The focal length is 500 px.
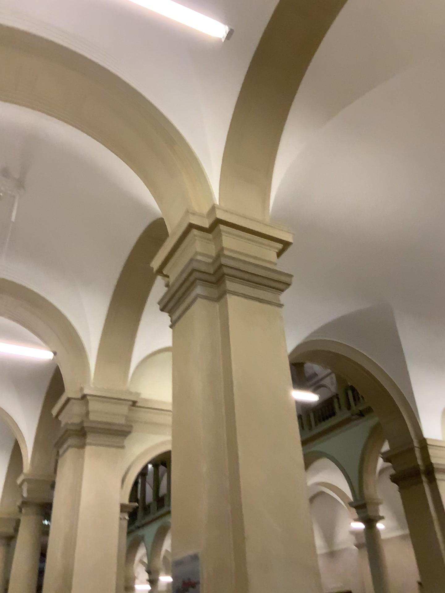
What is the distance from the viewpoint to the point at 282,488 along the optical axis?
3.27 m

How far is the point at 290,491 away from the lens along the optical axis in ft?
10.7

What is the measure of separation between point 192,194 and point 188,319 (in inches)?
54.8

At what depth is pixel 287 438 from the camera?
3463 mm

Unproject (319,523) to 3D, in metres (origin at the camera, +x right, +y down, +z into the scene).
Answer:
(0.65, 1.53, 3.32)

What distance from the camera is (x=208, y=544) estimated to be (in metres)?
3.05

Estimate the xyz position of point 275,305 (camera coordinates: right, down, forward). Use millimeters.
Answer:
(440, 90, 4160)

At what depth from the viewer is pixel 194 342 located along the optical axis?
3.84 meters

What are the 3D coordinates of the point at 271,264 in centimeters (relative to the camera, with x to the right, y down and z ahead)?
(42, -27, 440)

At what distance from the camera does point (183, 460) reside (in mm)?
3426

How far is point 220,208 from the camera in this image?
464cm

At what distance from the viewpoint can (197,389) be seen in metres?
3.59

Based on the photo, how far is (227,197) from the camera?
4.69 m

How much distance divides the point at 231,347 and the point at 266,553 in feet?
4.58
